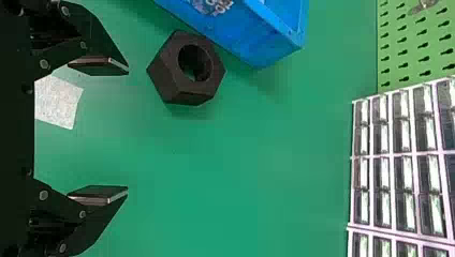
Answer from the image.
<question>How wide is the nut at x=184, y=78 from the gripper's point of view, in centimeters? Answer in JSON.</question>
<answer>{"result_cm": 8.3}</answer>
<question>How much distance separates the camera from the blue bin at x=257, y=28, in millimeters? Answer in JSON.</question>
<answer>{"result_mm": 341}</answer>
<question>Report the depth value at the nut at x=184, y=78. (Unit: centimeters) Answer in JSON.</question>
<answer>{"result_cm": 28.1}</answer>
